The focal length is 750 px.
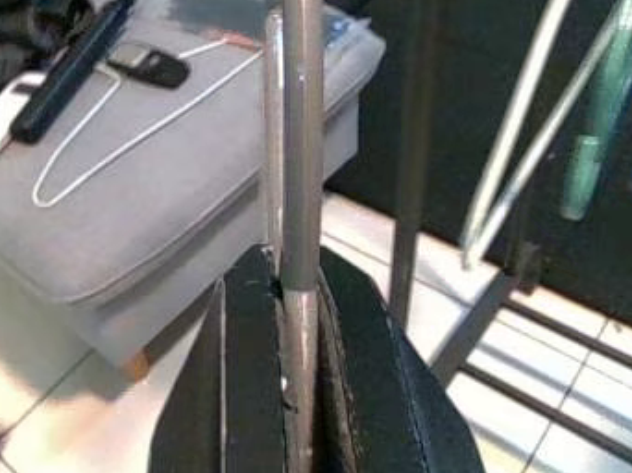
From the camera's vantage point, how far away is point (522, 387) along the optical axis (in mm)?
982

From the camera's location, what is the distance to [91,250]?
748 mm

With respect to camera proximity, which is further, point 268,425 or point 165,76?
point 165,76

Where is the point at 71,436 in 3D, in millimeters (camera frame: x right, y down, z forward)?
(-323, 265, 970)

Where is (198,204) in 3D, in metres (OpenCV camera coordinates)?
(-0.128, -0.035, 0.799)

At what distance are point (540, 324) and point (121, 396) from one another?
1.878 feet

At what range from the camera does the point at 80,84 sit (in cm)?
87.9

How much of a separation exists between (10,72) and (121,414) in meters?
0.48

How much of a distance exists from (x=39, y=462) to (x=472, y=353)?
0.57 metres

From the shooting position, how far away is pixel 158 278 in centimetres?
79.5

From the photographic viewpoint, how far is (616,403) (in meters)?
0.98

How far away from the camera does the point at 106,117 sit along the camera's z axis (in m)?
0.84

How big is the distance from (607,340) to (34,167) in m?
0.76

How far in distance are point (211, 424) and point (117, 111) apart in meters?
0.83

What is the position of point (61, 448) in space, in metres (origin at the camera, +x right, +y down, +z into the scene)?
(-0.332, 0.277, 0.960)

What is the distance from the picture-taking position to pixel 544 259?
112.3 centimetres

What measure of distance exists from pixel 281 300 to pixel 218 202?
29.12 inches

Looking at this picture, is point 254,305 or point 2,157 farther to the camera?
point 2,157

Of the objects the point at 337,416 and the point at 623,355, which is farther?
the point at 623,355

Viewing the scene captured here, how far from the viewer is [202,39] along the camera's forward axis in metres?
0.93

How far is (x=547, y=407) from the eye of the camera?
96.2cm
